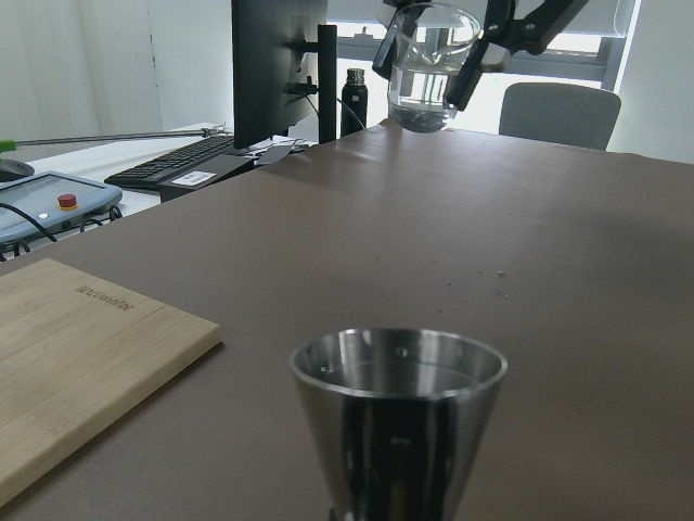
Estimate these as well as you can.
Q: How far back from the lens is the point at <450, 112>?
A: 0.320m
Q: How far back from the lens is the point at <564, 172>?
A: 0.973m
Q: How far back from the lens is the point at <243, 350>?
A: 0.435m
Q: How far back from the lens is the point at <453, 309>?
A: 0.507m
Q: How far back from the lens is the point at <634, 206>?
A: 0.807m
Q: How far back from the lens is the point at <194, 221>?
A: 0.682m
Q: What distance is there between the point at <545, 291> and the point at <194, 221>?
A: 0.451m
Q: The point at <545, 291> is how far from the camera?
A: 0.548m
